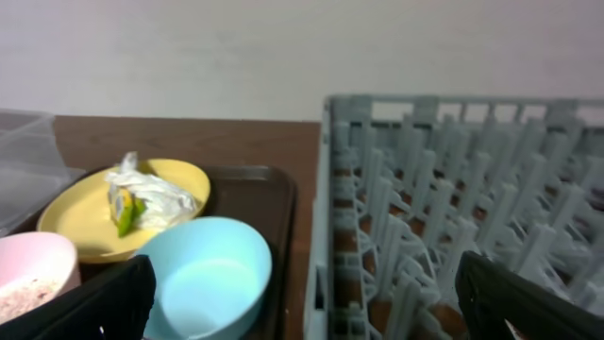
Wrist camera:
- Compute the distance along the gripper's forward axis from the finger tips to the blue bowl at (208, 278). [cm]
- Approximately 14.3 centimeters
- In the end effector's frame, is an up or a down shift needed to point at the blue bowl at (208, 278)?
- Down
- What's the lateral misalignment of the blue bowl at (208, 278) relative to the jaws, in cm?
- Left by 8.5 centimeters
